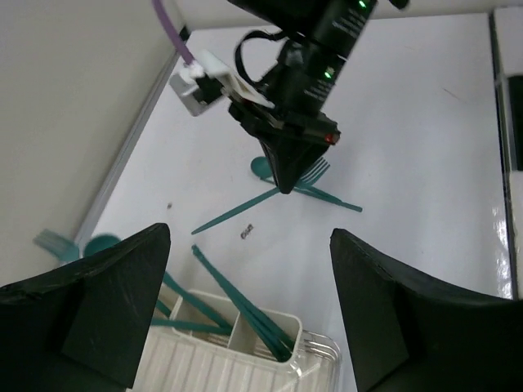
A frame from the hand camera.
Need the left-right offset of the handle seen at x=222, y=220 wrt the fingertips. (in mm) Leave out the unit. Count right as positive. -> -65
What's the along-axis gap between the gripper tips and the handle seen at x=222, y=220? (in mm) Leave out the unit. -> 252
